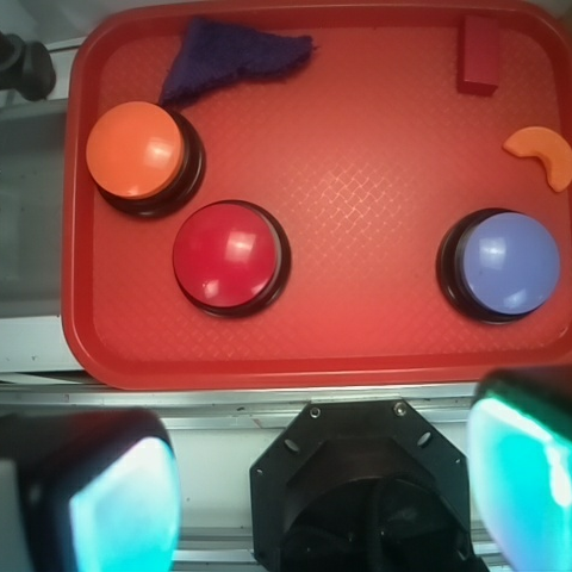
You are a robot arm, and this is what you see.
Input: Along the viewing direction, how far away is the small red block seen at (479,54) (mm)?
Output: Depth: 300 mm.
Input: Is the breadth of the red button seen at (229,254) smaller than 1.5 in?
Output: no
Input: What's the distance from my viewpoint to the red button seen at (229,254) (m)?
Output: Close to 0.257 m.
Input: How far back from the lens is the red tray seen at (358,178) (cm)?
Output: 30.2 cm or so.
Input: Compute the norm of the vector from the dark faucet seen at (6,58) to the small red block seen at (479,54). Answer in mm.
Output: Straight line: 365 mm.
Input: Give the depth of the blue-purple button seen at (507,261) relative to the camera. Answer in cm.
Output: That's 26.6 cm.
